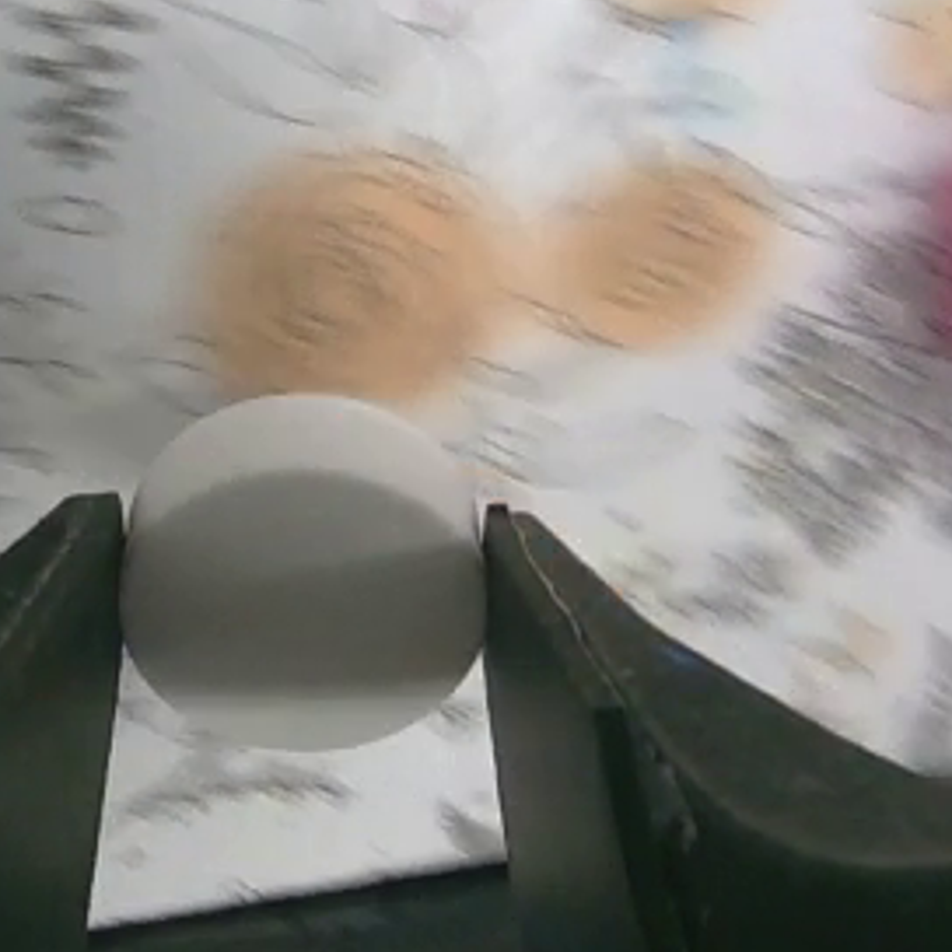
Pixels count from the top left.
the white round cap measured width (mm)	36
